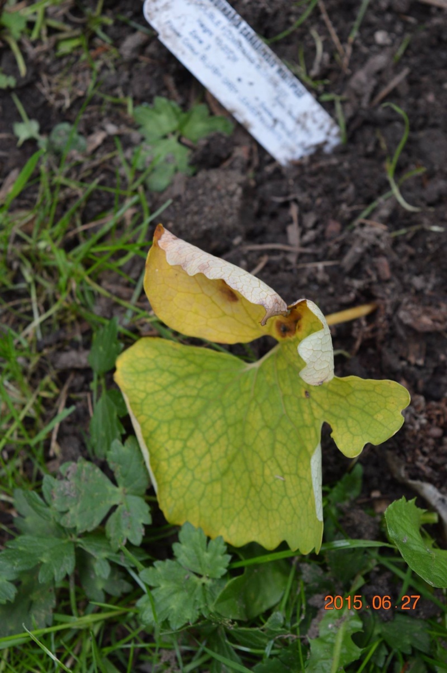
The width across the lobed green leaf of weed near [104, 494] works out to 3.7cm.
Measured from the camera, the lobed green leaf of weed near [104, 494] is 29.0cm away.
